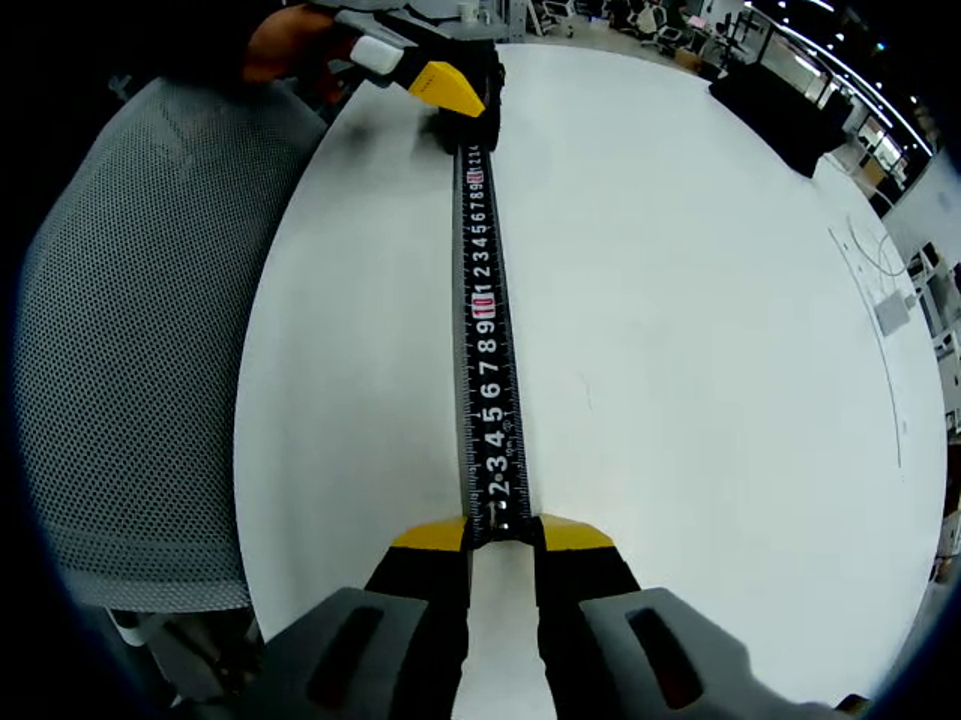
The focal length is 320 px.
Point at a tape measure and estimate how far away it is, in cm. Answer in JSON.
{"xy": [491, 428], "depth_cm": 12.6}
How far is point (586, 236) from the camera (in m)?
0.170
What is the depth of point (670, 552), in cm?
11.5
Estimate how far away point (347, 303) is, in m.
0.160
